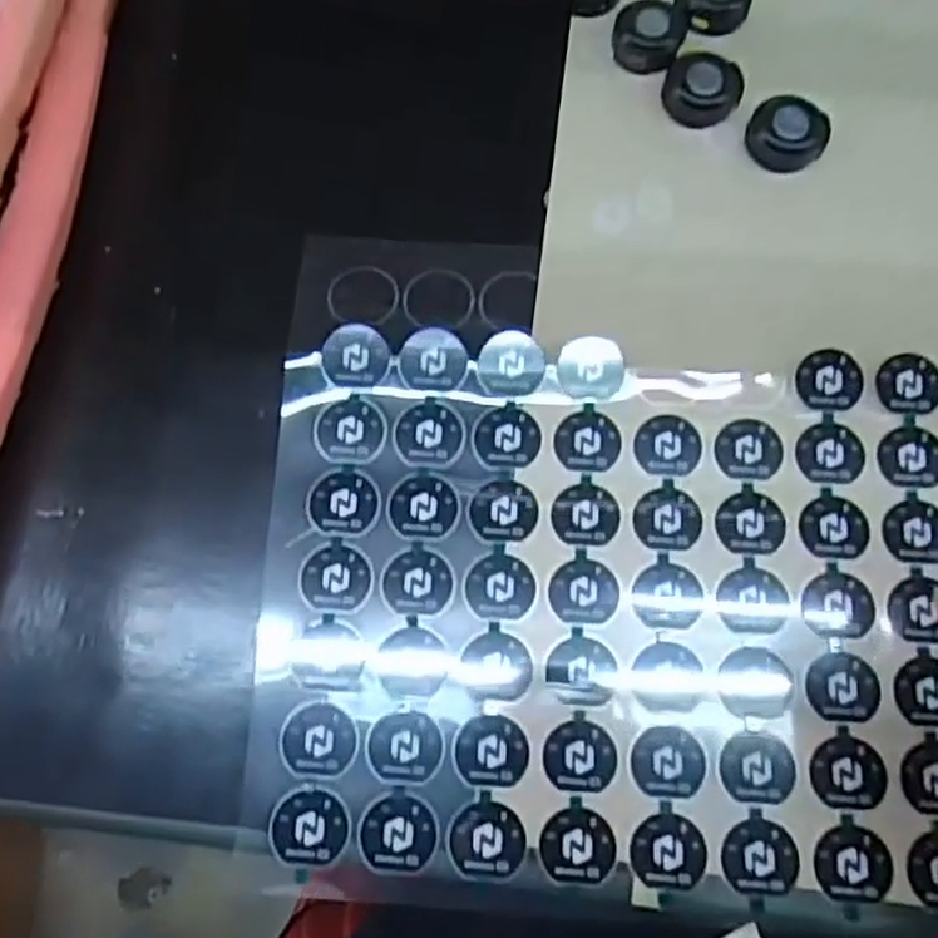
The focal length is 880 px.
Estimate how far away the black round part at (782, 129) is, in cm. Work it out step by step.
Edge pixels: (745, 134), (830, 134)
Actual span ≈ 3.4 cm
Apparent span = 830 − 745 = 85 px
Depth = focal length × actual span ÷ apparent span = 880 × 3.4 ÷ 85 = 35.2 cm
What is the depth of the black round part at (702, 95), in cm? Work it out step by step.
Edge pixels: (661, 89), (743, 89)
Actual span ≈ 3.3 cm
Apparent span = 743 − 661 = 82 px
Depth = focal length × actual span ÷ apparent span = 880 × 3.3 ÷ 82 = 35.4 cm
